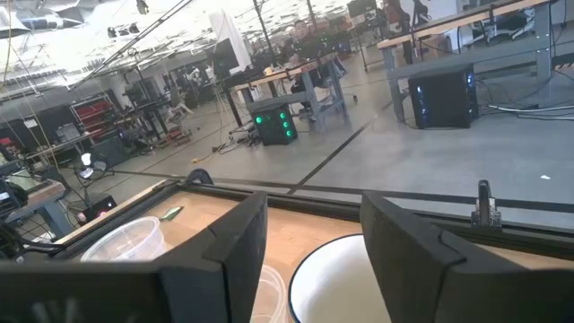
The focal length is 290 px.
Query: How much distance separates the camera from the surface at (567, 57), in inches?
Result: The surface at (567, 57) sits about 95.6 inches away.
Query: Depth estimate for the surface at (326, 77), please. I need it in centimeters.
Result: About 327.7 centimeters.
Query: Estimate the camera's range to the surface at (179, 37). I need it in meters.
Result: About 3.655 meters from the camera.
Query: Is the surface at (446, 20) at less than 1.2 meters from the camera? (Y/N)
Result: N
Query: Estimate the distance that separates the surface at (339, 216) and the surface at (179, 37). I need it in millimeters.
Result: Best guess: 3897 millimeters.
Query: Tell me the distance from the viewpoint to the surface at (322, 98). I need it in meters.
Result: The surface at (322, 98) sits about 3.416 meters away.
